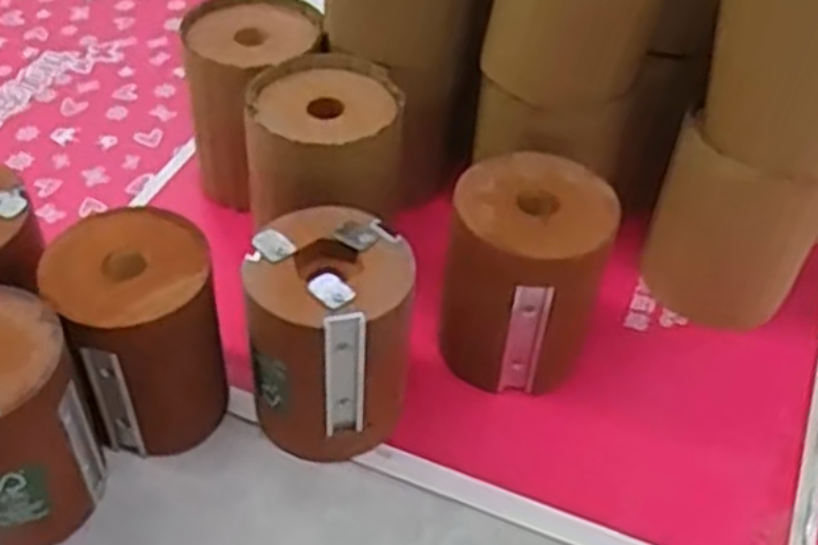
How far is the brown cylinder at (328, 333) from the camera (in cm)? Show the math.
Endpoints: (329, 204), (329, 463)
True size ~ 12.8 cm
Size in the image = 463 - 204 = 259 px
Focal length ~ 940 px
Distance = focal length * true size / size in the image = 940 * 12.8 / 259 = 46.5 cm
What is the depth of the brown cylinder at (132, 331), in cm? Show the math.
Endpoints: (137, 207), (137, 454)
True size ~ 12.2 cm
Size in the image = 454 - 207 = 247 px
Distance = focal length * true size / size in the image = 940 * 12.2 / 247 = 46.4 cm
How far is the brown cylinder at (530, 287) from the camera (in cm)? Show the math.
Endpoints: (530, 150), (530, 394)
True size ~ 12.6 cm
Size in the image = 394 - 150 = 244 px
Distance = focal length * true size / size in the image = 940 * 12.6 / 244 = 48.5 cm
